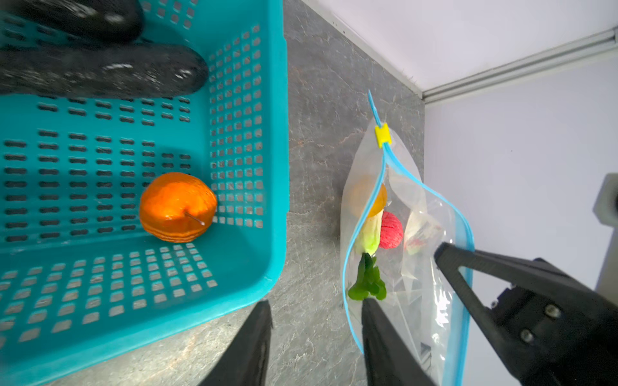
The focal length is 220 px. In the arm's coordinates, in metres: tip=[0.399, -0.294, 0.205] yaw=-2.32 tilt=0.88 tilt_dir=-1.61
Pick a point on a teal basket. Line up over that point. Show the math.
Teal basket: pixel (101, 288)
Going straight down, the gripper lands at: (212, 262)
Error right in the picture ≈ -0.067 m
Error up in the picture ≈ -0.007 m
Picture right, in the arm's axes = (cos(yaw), sin(yaw)) = (cos(-2.32), sin(-2.32)) = (-0.681, -0.732)
Picture up, in the arm's axes = (-sin(yaw), cos(yaw)) = (0.732, -0.681)
Move = error right × picture right + error up × picture up = -0.067 × (-0.681, -0.732) + (-0.007) × (0.732, -0.681) = (0.041, 0.054) m
New position = tip + move = (0.399, -0.294) + (0.041, 0.054) = (0.440, -0.240) m
Length of the move = √(0.041² + 0.054²) = 0.068 m
Lined up already (within 0.02 m)? 0.068 ≥ 0.02, so no
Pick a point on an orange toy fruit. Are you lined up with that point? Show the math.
Orange toy fruit: pixel (179, 201)
Going straight down, the gripper lands at: (212, 262)
Error right in the picture ≈ -0.022 m
Error up in the picture ≈ 0.048 m
Picture right, in the arm's axes = (cos(yaw), sin(yaw)) = (cos(-2.32), sin(-2.32)) = (-0.681, -0.732)
Picture up, in the arm's axes = (-sin(yaw), cos(yaw)) = (0.732, -0.681)
Move = error right × picture right + error up × picture up = -0.022 × (-0.681, -0.732) + 0.048 × (0.732, -0.681) = (0.050, -0.017) m
New position = tip + move = (0.399, -0.294) + (0.050, -0.017) = (0.449, -0.311) m
Length of the move = √(0.050² + (-0.017)²) = 0.053 m
Lined up (within 0.02 m)? 0.053 ≥ 0.02, so no
